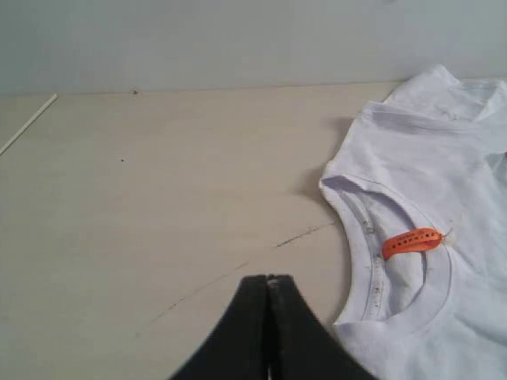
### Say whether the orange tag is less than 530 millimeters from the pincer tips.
Yes

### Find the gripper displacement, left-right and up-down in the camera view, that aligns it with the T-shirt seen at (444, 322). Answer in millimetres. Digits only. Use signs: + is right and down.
128, 123

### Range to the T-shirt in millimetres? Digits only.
310

